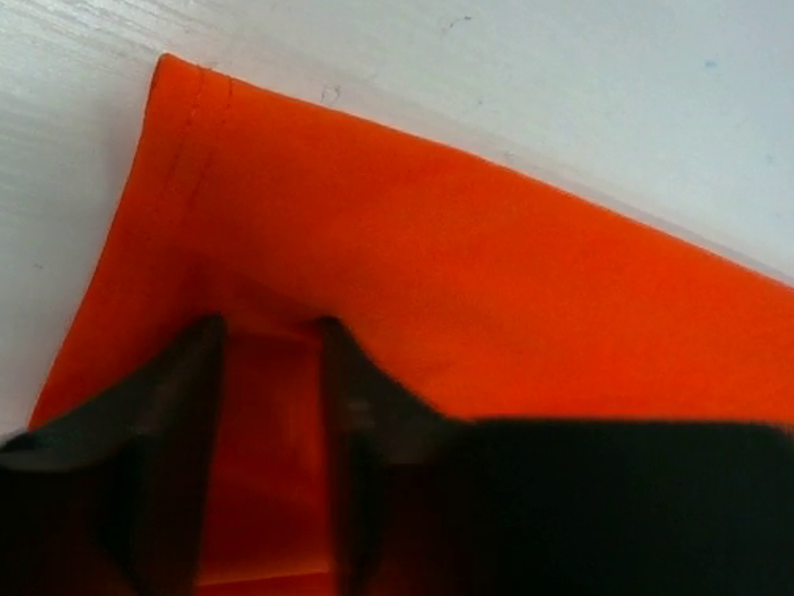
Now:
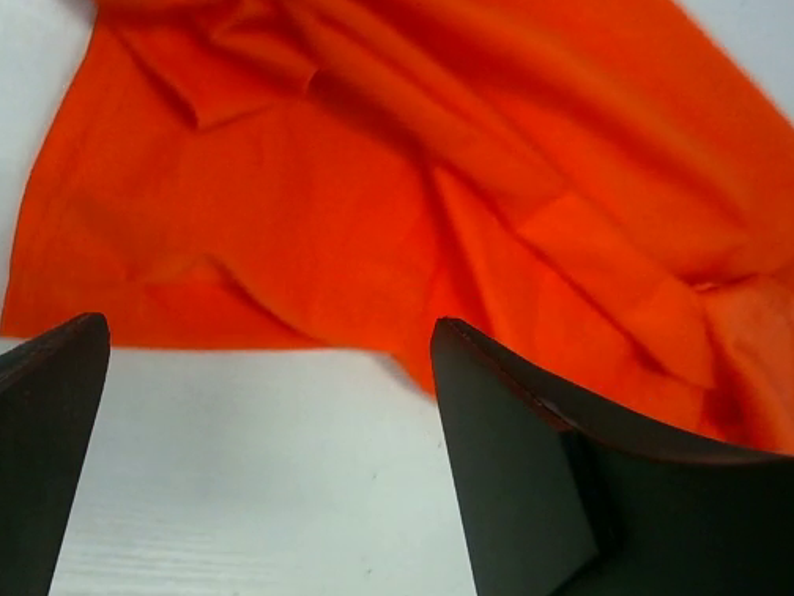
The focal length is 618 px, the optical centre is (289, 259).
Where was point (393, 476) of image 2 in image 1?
out of view
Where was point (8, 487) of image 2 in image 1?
on the gripper
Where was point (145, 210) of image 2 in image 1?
out of view
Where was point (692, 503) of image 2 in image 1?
on the gripper
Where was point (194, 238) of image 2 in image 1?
out of view
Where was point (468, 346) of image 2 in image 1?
on the gripper
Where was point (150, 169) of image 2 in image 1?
out of view
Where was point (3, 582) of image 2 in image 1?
on the gripper
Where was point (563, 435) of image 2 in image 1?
on the gripper
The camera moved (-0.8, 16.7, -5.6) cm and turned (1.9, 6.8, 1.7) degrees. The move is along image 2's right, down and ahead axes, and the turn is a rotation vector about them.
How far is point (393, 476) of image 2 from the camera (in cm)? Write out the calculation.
In image 1: out of view, so can't triangulate
Depth ≈ 30.1 cm
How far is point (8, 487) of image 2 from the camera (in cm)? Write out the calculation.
In image 1: it moves with the camera, so can't triangulate
Depth ≈ 9.9 cm
